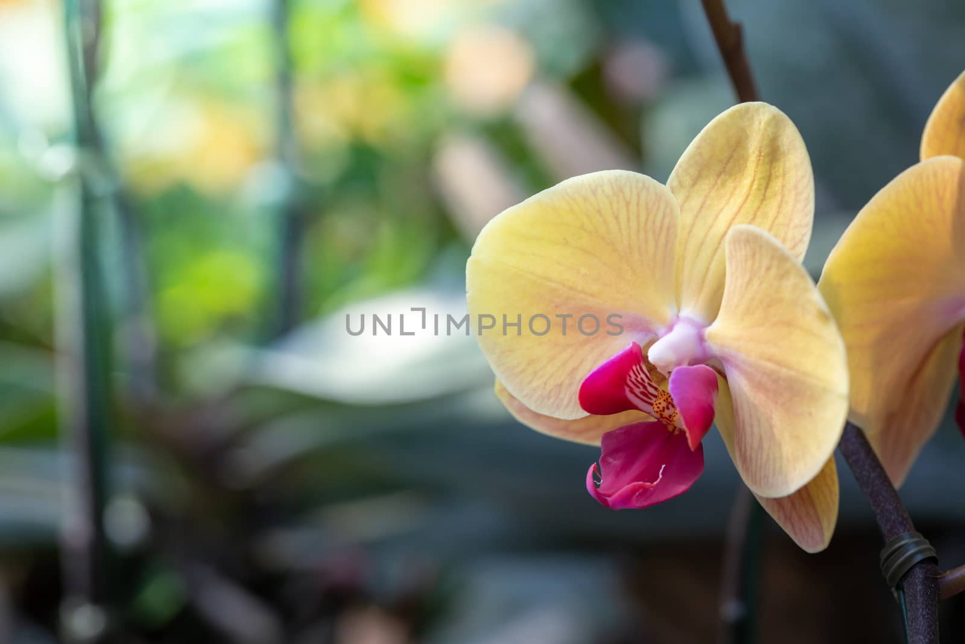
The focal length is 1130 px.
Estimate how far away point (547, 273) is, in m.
0.23
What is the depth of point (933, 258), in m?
0.23
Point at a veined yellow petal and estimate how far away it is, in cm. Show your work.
Pixel: (779, 365)
Edge pixels: (757, 228), (794, 490)
Apparent span = sqrt((794 - 757)^2 + (490 - 228)^2) = 265 px
Actual span: about 4.8 cm
Distance = focal length * actual span / apparent span = 1130 * 4.8 / 265 = 20.5 cm
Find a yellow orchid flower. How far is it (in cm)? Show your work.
Pixel: (675, 323)
Edge pixels: (559, 184), (837, 513)
Apparent span = sqrt((837 - 559)^2 + (513 - 184)^2) = 431 px
Actual span: about 8.5 cm
Distance = focal length * actual span / apparent span = 1130 * 8.5 / 431 = 22.3 cm
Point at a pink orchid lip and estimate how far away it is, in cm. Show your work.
Pixel: (649, 442)
Edge pixels: (635, 506), (641, 347)
Apparent span = sqrt((641 - 635)^2 + (506 - 347)^2) = 159 px
Actual span: about 3.1 cm
Distance = focal length * actual span / apparent span = 1130 * 3.1 / 159 = 22.0 cm
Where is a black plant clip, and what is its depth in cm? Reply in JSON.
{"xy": [904, 555], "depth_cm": 18.8}
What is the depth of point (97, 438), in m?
0.35
